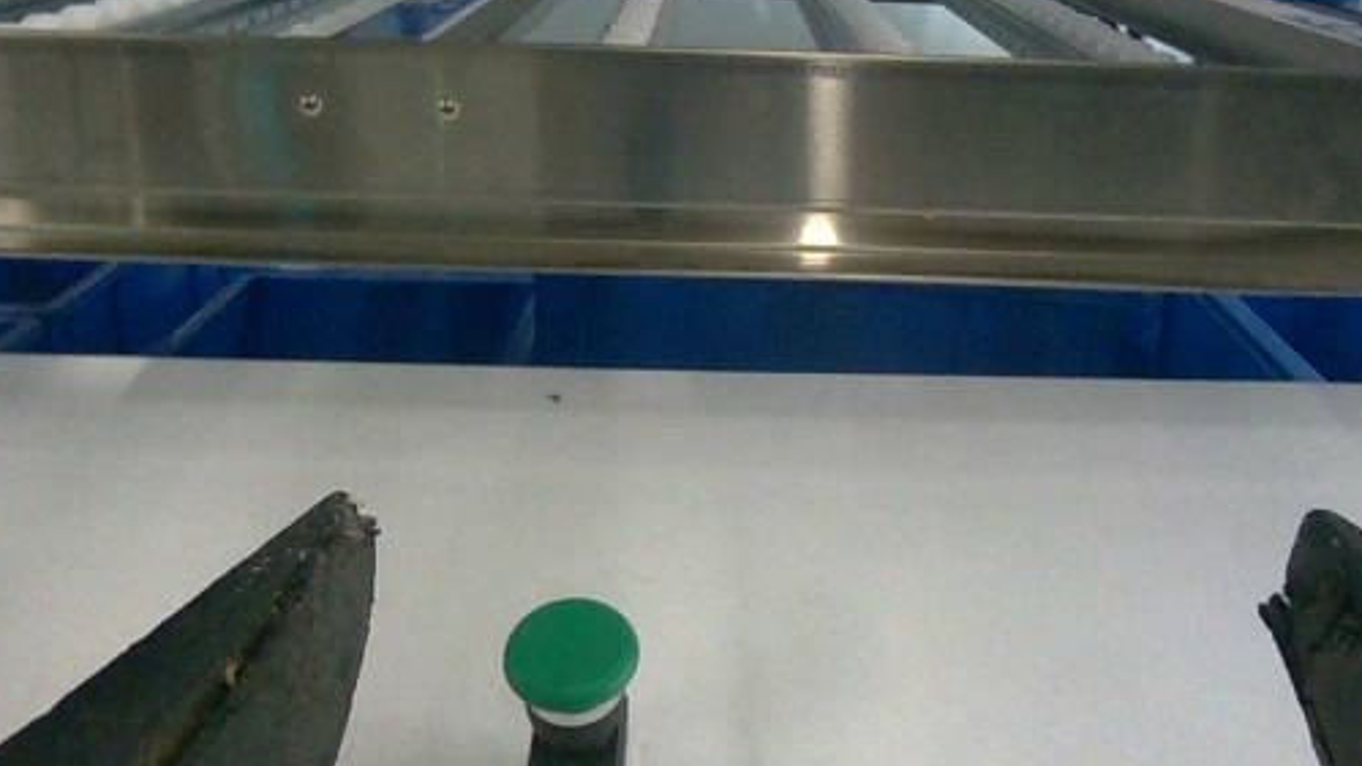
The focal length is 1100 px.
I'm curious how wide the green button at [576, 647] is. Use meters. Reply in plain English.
For the green button at [576, 647], the width is 0.037 m.

